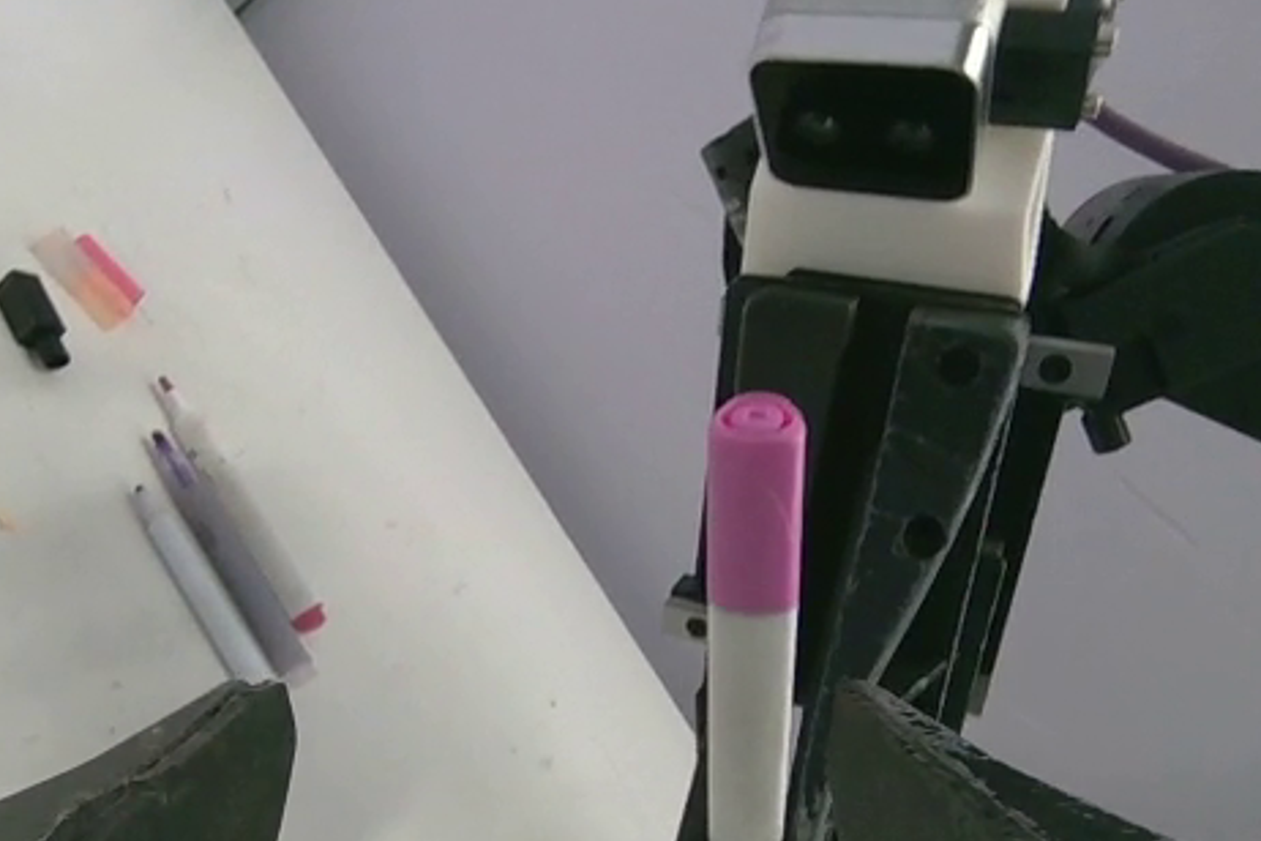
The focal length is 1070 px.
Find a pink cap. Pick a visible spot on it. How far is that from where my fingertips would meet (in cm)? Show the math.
Where the fingertips would meet: at (553, 703), depth ≈ 14.9 cm
Pink cap: at (754, 432), depth ≈ 13.7 cm
Ahead = object depth - fingertip depth = 13.7 - 14.9 = -1.2 cm
Right of the fingertips ≈ 2.6 cm
Down from the fingertips ≈ -3.6 cm
Straight-line distance = √(ahead² + right² + down²) = √((-1.2)² + 2.6² + (-3.6)²) = 4.6 cm
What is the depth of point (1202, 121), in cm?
56.7
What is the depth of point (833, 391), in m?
0.210
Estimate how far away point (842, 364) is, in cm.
20.9
